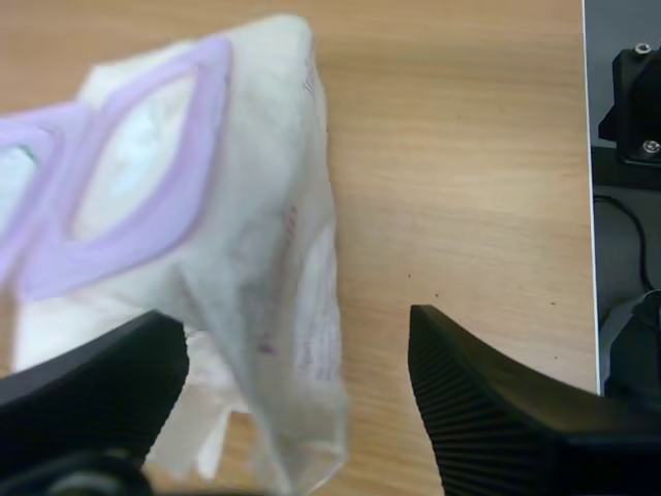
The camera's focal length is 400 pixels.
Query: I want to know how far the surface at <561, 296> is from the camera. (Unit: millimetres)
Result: 183
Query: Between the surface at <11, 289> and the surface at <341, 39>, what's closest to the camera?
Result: surface at <11, 289>
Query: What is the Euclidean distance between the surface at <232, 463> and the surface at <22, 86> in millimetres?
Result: 286
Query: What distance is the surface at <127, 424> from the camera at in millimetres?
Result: 76
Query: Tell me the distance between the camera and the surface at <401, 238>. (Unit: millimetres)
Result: 201
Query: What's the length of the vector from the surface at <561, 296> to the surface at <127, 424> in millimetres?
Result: 179
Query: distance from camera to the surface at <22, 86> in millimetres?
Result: 273
